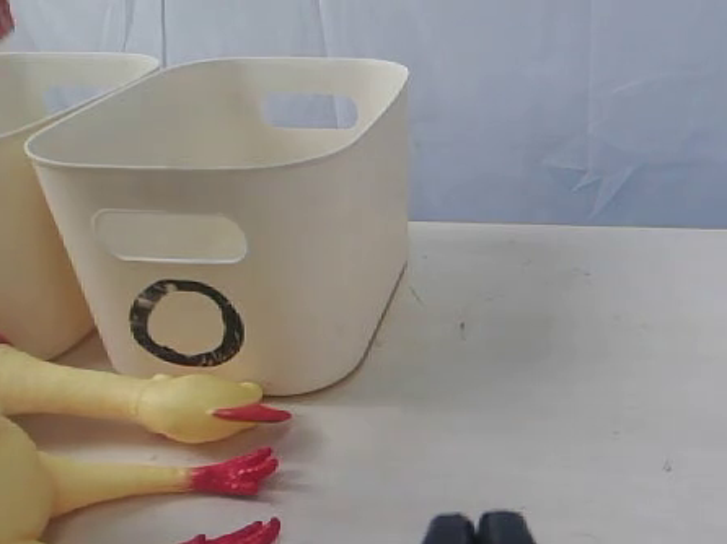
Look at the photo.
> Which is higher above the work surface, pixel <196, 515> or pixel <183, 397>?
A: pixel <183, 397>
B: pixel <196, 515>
A
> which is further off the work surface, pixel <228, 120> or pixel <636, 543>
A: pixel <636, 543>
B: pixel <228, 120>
B
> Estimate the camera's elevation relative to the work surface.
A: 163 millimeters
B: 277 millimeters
B
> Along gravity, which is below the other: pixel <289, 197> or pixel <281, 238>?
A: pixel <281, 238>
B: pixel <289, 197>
A
